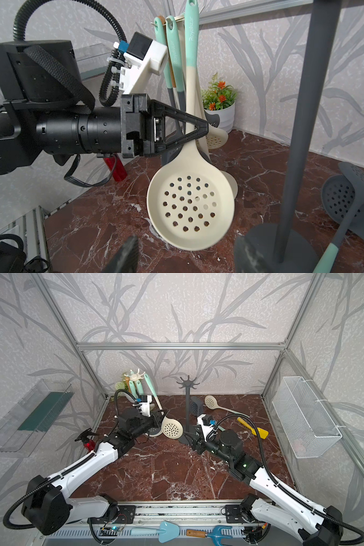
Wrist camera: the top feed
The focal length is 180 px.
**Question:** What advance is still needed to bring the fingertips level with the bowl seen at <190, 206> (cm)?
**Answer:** 9.6 cm

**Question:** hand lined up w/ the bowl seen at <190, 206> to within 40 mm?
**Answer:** No

